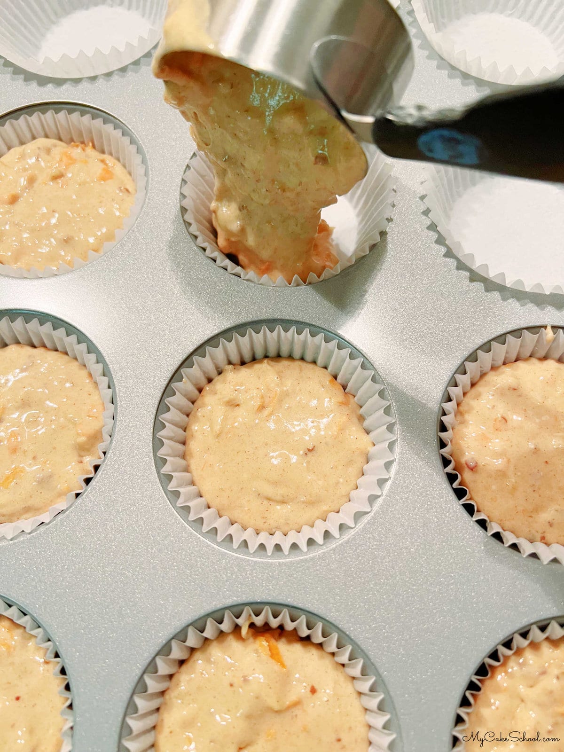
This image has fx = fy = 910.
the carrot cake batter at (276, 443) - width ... 5.3 cm.
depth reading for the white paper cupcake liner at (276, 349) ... 28.0 cm.
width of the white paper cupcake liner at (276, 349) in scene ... 6.8 cm.
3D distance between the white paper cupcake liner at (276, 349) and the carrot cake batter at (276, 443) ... 3.2 cm.
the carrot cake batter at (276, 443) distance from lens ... 26.5 cm.
